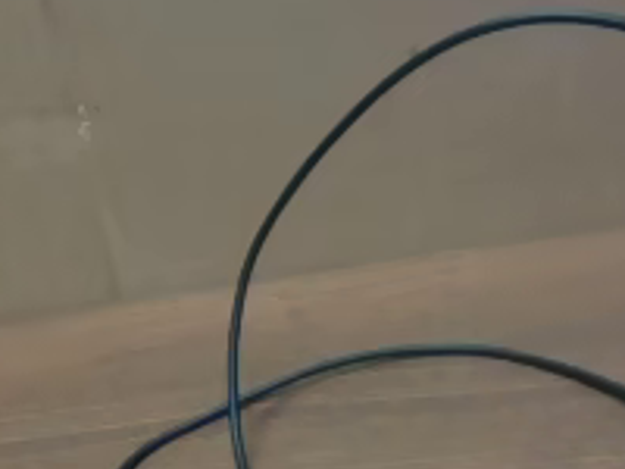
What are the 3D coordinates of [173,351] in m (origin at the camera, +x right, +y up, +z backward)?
(-0.078, -0.065, -0.562)

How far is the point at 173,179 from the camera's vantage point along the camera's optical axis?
61.8 centimetres

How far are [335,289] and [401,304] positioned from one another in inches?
1.92

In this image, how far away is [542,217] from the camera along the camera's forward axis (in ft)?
2.04

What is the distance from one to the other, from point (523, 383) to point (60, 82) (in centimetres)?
31.1

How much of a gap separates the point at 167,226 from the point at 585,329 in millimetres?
247

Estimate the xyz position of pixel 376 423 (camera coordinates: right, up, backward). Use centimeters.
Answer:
(2.7, -8.5, -46.8)

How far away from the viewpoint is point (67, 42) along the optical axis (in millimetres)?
592

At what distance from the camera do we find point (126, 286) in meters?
0.64

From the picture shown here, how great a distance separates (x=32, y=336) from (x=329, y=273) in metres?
0.19

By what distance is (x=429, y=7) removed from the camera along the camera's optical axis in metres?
0.58

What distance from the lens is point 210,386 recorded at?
1.710ft

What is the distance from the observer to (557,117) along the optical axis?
1.976 feet

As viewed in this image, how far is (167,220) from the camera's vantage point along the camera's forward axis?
0.63m

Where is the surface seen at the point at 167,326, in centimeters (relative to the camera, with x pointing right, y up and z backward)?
(-8.6, -5.4, -59.4)

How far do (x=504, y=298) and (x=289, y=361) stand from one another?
115 mm

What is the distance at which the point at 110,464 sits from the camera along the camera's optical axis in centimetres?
46.6
